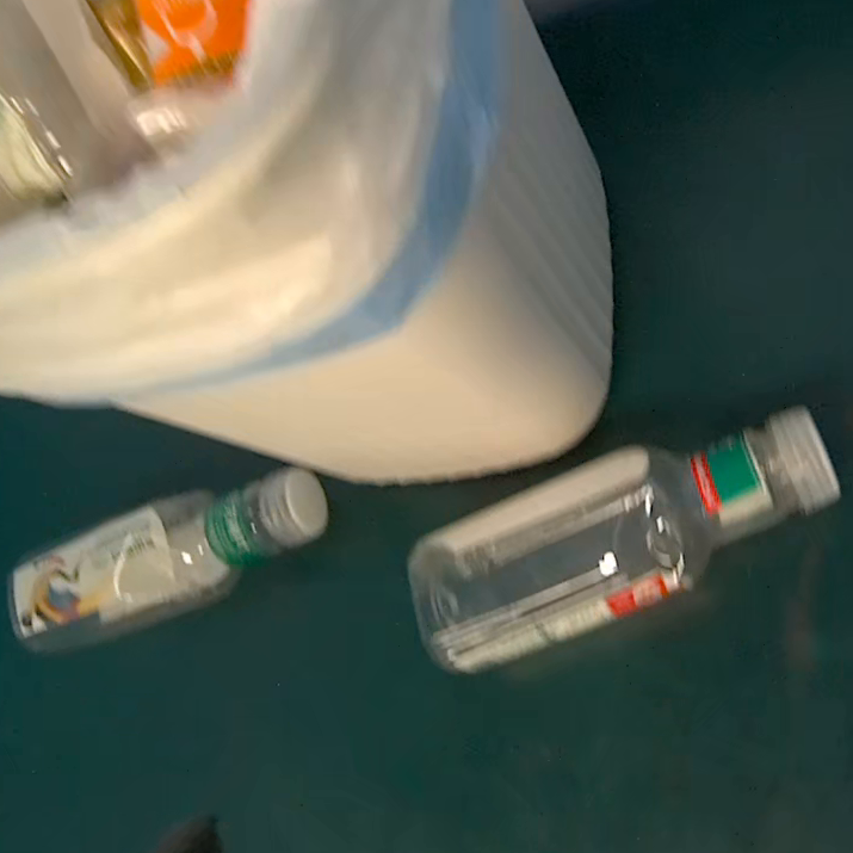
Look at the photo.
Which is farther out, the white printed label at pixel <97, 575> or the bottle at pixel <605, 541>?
the white printed label
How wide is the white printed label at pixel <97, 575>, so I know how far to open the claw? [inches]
about 2.0 in
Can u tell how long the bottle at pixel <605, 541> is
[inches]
about 8.1 in
